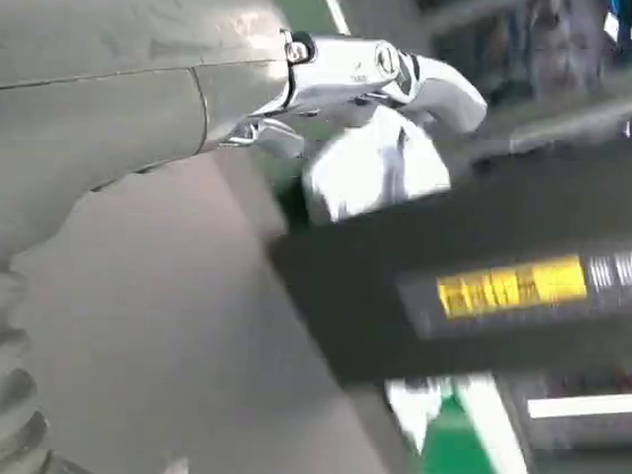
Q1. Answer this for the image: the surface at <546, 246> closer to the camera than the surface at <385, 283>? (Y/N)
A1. Y

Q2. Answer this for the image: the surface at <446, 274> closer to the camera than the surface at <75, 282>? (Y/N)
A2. N

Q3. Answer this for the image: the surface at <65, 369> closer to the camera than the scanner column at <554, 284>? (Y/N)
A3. Y

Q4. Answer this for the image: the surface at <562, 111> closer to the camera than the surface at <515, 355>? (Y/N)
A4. N

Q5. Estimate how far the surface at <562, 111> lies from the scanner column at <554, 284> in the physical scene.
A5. Approximately 207.8 cm

